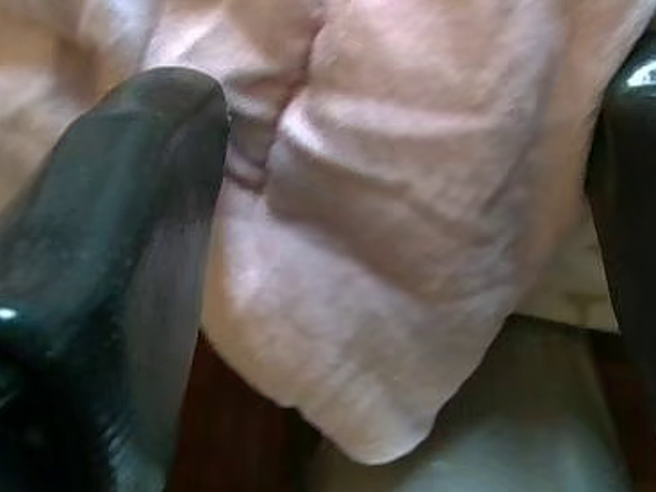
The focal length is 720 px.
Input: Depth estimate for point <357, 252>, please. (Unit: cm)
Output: Estimated at 10.2 centimetres.
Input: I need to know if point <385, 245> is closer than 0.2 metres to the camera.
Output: yes
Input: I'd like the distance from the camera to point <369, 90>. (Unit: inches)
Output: Looks like 3.4 inches.
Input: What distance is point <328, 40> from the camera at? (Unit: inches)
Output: Looks like 3.6 inches.
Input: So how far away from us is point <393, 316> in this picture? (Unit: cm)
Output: Looks like 10.6 centimetres.
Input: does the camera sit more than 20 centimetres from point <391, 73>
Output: no
